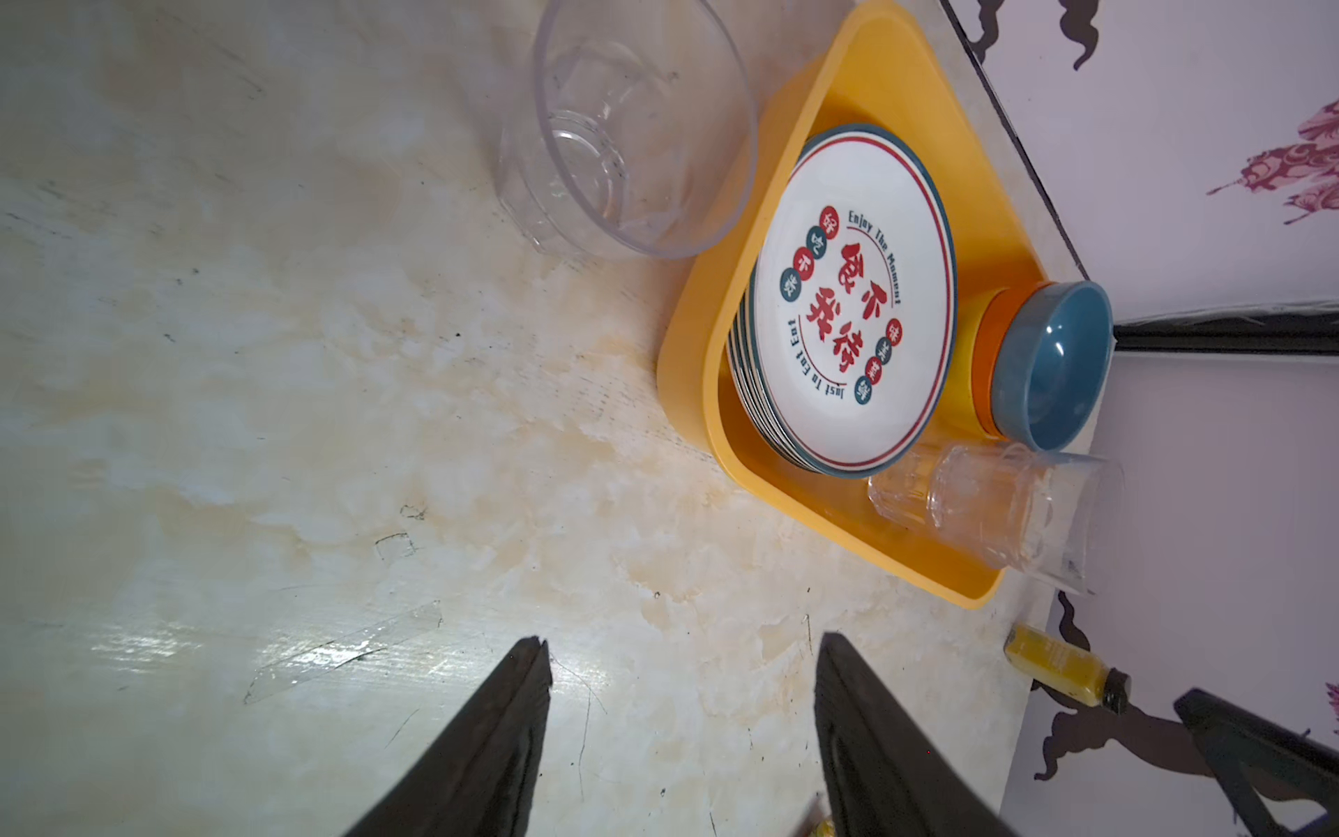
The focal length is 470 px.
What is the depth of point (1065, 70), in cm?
44.5
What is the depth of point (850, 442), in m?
0.305
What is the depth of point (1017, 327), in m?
0.315
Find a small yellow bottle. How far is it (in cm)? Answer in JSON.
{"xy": [1071, 669], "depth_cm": 52.6}
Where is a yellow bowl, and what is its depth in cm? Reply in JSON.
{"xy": [876, 79], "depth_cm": 26.6}
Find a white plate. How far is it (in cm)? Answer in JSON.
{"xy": [858, 271], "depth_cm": 30.7}
